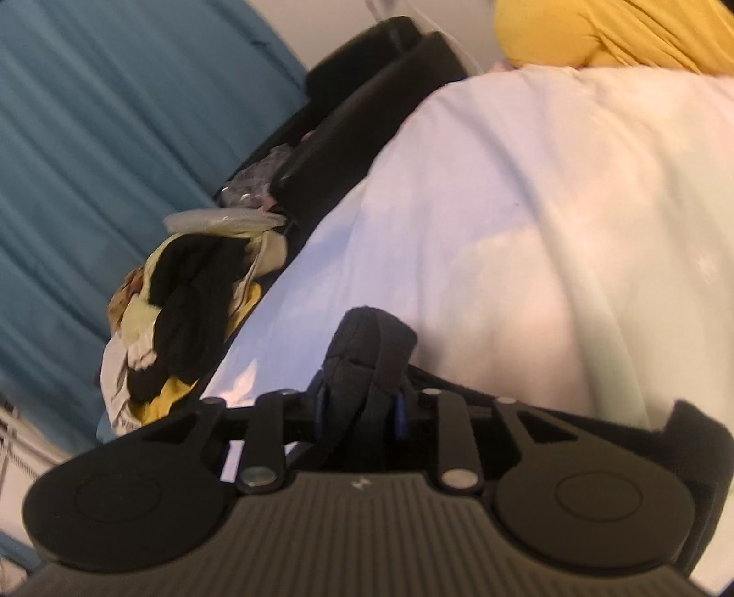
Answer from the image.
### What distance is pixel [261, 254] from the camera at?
About 80.8 cm

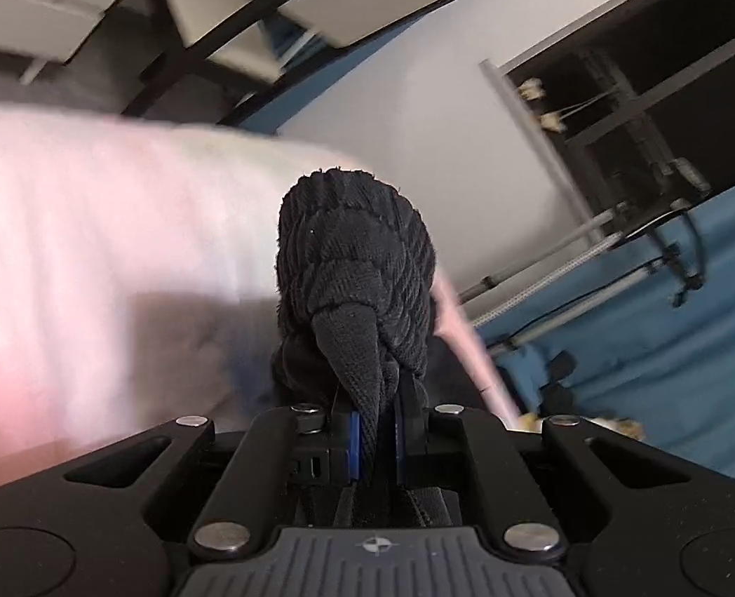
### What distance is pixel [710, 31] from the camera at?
About 136.7 cm

